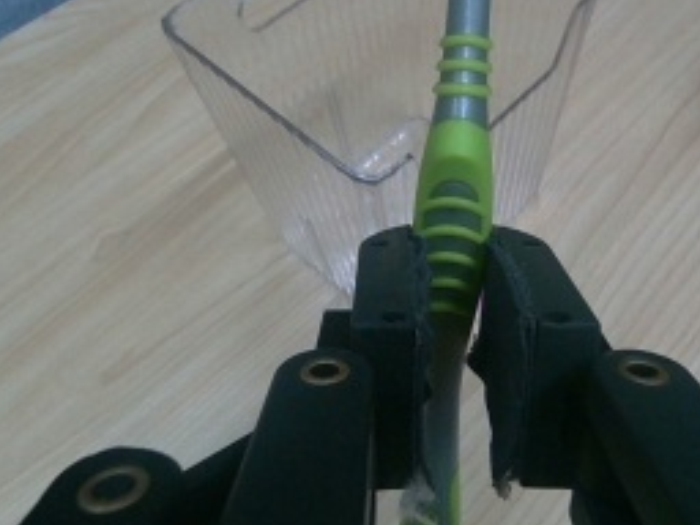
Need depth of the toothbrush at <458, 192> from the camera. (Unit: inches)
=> The scene depth at the toothbrush at <458, 192> is 4.1 inches.
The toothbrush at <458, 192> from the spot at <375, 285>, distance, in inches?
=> Going straight from the toothbrush at <458, 192> to the spot at <375, 285> covers 1.1 inches.
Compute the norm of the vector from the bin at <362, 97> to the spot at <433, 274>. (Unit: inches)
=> distance from the bin at <362, 97> to the spot at <433, 274> is roughly 7.0 inches
